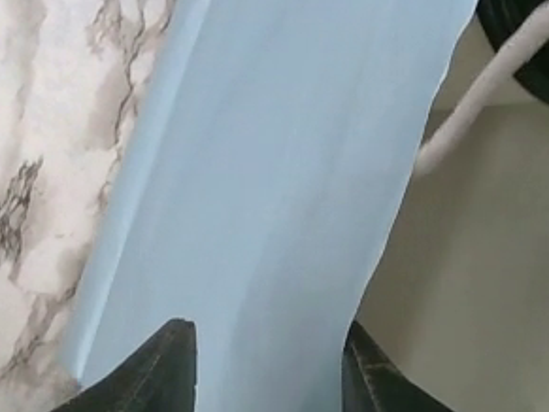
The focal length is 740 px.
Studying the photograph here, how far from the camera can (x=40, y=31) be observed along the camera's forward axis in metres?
0.465

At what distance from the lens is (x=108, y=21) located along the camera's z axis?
463 millimetres

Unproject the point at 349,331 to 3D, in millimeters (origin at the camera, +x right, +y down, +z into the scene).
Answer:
(14, 23, 134)

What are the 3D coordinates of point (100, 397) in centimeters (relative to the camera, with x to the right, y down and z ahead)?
(-2.4, 2.6, 10.0)

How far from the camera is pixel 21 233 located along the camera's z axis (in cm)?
43.8

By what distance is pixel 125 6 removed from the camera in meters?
0.464

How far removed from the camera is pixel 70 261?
43.2 centimetres

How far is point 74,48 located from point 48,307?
0.159 m

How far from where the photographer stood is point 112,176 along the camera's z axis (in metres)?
0.442

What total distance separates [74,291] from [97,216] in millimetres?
46

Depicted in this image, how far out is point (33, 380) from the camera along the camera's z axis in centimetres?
41.9

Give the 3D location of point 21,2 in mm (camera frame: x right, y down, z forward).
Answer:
(-158, -126, 470)

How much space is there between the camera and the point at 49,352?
1.384ft

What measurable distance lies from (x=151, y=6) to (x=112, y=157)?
0.321ft

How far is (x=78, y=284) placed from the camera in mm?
429

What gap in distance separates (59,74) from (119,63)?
38 millimetres
